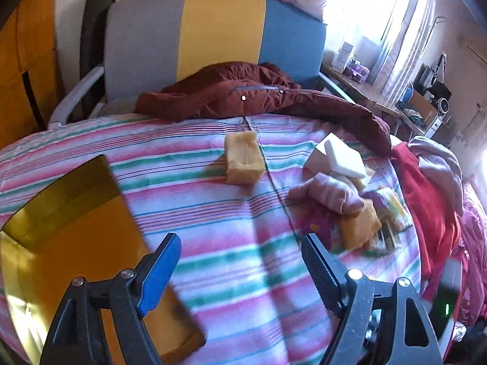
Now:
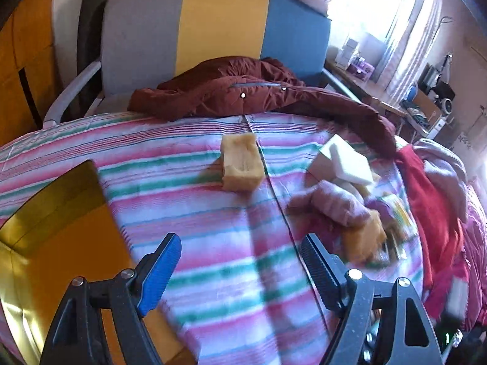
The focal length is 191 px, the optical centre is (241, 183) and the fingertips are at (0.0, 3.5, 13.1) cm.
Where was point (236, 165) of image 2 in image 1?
[239, 160]
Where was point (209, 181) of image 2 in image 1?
[213, 176]
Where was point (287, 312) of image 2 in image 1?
[290, 295]
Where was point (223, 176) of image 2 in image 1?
[227, 170]
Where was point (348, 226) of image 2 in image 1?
[343, 214]
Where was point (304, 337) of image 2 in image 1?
[307, 321]
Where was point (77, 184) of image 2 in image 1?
[83, 182]
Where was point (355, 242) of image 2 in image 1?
[351, 230]
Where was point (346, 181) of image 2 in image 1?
[340, 174]
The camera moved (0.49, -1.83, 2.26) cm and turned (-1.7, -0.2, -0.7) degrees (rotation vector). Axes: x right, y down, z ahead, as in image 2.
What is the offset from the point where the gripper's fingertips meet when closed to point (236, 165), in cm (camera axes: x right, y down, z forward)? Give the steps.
In image 1: (239, 160)
Lens distortion: small
With the camera's turn undone = (239, 160) rotated by (1.7, 0.2, 0.7) degrees = (240, 154)
Shift in y = 154 - 165 = -11 px
Pixels from centre = 154 - 183 = -29 px
Depth = (focal length * move down - pixels from centre * move ahead) / shift = (191 * (-1.83) - (-29) * 2.26) / (-11) = (-349.53 - (-65.54)) / (-11) = -283.99 / (-11) = 25.8 cm
Right of the camera = (x - centre x) * depth / focal length = (236 - 241) * 25.8 / 191 = -0.7 cm
Down from the camera = (y - centre y) * depth / focal length = (165 - 183) * 25.8 / 191 = -2.4 cm
Offset = (right, down, depth) - fingertips = (-0.7, -2.4, 25.8) - (0.0, 3.5, 13.1) = (-0.7, -5.9, 12.7) cm
Between the fingers? no
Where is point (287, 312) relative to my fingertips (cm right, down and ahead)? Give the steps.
In image 1: (290, 295)
Lens distortion: too large to triangulate
Depth ≈ 18.5 cm
Right of the camera ≈ 5.6 cm
Down from the camera ≈ 15.5 cm
Offset = (right, down, depth) - fingertips = (5.6, 15.5, 18.5) - (0.0, 3.5, 13.1) = (5.6, 12.0, 5.4) cm
Between the fingers? no
